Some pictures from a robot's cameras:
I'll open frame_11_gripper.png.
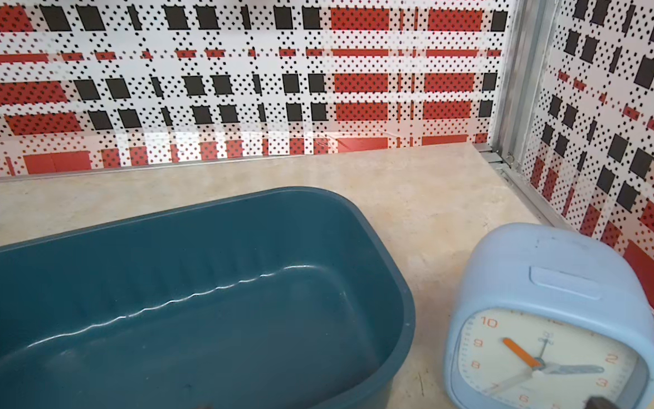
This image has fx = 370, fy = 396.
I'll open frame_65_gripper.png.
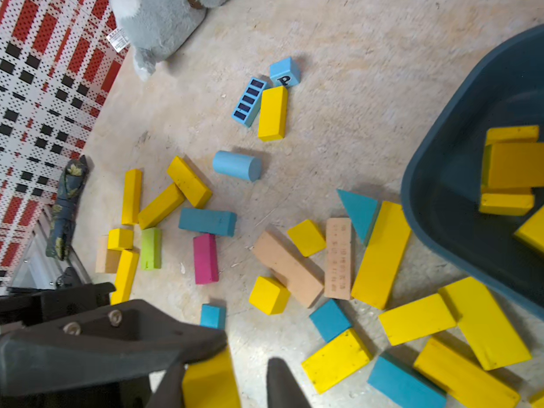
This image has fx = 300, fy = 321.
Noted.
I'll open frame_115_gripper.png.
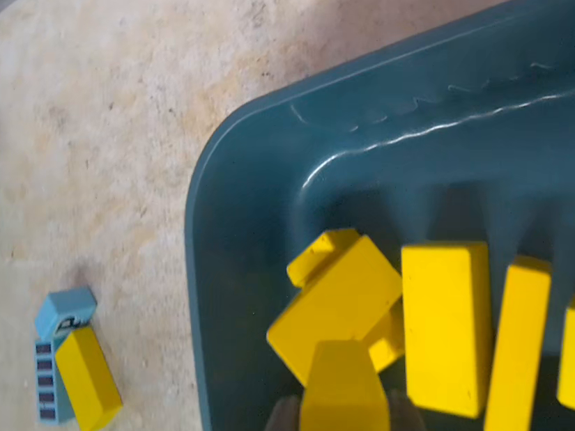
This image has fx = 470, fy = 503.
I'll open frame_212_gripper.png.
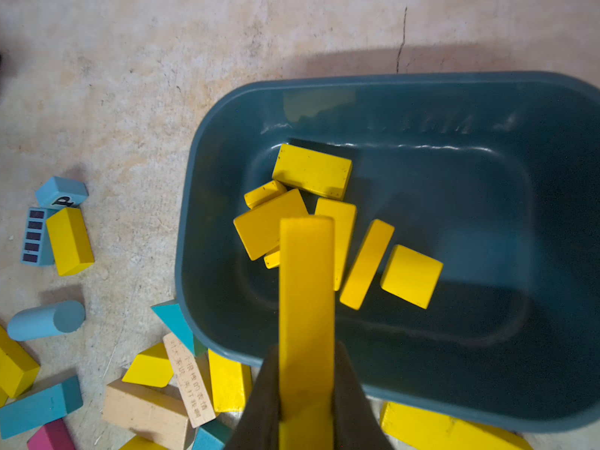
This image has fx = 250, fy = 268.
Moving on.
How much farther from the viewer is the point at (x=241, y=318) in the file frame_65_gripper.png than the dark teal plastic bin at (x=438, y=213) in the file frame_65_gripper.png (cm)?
Estimated 6.7 centimetres.
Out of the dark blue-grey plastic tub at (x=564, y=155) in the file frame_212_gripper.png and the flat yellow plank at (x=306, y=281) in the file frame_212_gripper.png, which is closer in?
I'd say the flat yellow plank.
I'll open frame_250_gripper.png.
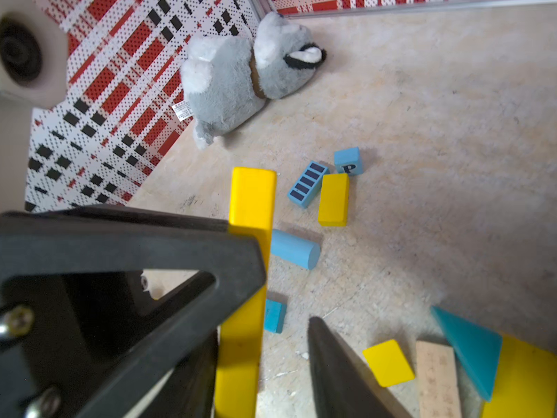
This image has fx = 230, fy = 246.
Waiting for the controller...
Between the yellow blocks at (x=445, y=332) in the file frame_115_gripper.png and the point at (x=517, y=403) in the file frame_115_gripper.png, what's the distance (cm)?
Straight line: 3.2 centimetres.
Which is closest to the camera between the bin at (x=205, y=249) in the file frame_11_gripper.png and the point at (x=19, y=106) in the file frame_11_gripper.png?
The bin at (x=205, y=249) in the file frame_11_gripper.png is closer to the camera.
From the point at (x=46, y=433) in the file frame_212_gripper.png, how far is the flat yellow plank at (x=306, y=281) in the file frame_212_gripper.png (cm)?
roughly 34.5 centimetres
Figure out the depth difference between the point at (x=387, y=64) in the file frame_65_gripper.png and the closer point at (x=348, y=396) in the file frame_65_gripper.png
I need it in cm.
The point at (x=387, y=64) in the file frame_65_gripper.png is 5.7 centimetres farther back.
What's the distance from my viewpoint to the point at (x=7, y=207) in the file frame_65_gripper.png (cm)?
Close to 57.5 centimetres.
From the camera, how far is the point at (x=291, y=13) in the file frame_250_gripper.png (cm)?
It's about 57.6 centimetres away.
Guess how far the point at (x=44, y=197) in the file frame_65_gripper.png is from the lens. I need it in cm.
Depth: 62.8 centimetres.
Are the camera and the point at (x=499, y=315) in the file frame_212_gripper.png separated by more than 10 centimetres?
Yes.
